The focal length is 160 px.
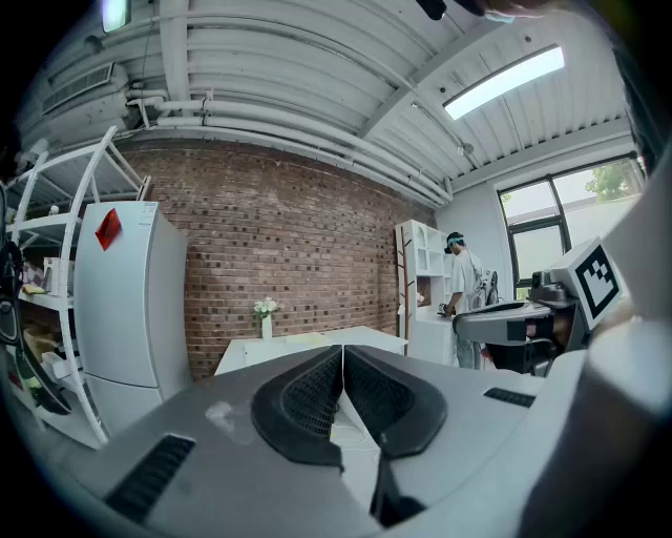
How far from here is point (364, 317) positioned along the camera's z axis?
1641 mm

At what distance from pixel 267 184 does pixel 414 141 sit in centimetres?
184.7

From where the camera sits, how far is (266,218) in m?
1.259

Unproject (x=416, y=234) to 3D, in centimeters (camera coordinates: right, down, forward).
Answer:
(90.8, -38.3, 174.4)

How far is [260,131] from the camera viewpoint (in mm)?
1083

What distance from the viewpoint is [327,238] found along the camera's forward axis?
1525 mm

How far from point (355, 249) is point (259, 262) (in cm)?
95.4

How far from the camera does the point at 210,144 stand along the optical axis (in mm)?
1020

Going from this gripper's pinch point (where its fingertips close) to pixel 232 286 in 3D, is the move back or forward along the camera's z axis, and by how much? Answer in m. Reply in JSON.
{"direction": "forward", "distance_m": 0.970}

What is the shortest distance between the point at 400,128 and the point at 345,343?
7.540 ft

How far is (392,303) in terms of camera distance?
6.097 feet

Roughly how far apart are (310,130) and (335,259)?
134.8 cm

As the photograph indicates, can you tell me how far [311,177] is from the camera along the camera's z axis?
1509 mm

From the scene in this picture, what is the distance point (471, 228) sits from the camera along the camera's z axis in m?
2.098

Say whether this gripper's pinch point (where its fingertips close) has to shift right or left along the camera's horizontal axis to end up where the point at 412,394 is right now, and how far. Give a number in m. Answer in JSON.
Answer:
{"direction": "right", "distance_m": 0.019}

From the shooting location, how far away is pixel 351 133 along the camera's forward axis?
1.540 m

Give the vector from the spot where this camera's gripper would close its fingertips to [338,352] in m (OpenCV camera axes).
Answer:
(-0.008, 0.004, -0.011)

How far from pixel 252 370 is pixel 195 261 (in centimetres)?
137.2

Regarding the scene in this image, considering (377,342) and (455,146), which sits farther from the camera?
(455,146)

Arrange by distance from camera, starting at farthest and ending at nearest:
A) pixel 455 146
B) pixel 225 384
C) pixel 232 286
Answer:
pixel 455 146, pixel 232 286, pixel 225 384

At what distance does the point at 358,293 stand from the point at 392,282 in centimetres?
52.6

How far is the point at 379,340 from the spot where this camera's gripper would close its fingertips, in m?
1.157

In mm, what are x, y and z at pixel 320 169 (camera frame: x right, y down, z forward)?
(-203, -1074, 1576)

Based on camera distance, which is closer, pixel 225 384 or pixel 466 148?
pixel 225 384

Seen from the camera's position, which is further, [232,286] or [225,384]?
[232,286]

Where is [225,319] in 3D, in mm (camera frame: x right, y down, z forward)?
(-866, 401, 1021)

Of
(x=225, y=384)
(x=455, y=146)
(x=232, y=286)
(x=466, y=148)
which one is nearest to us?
(x=225, y=384)
